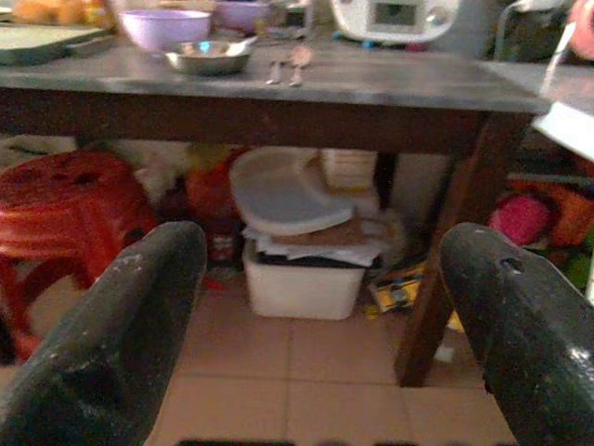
What distance is the metal bowl at (205, 58) from the camera at (cm)? Reply in plain English.
Answer:
From the lens, the metal bowl at (205, 58) is about 50 cm away.
how much deeper in the frame is the point at (280, 269) than the point at (151, 367)
Use cm. Reply in plain English.
Answer:
The point at (280, 269) sits deeper in the scene than the point at (151, 367), by 83 cm.
which of the point at (324, 295) and the point at (162, 83) does the camera see from farther away
Reply in plain English.
Answer:
From the camera's viewpoint, the farther of the point at (324, 295) and the point at (162, 83) is the point at (324, 295).
Next, the distance between the point at (518, 33) and the metal bowl at (205, 58). Use cm. Reply in plain English.
Answer:
Going straight from the point at (518, 33) to the metal bowl at (205, 58) covers 76 cm.
Tell me which of the point at (256, 296) and the point at (524, 419) is more distant from the lens. Reply in plain English.
Answer:
Given the point at (256, 296) and the point at (524, 419), the farther one from the lens is the point at (256, 296).
Say how far the point at (256, 296) is from the point at (162, 83). Use cm. Reply in plain English.
Answer:
The point at (256, 296) and the point at (162, 83) sit about 62 cm from each other.
Report the depth value at the point at (518, 33). Use cm. Reply in plain English.
Answer:
In this image, the depth of the point at (518, 33) is roughly 87 cm.
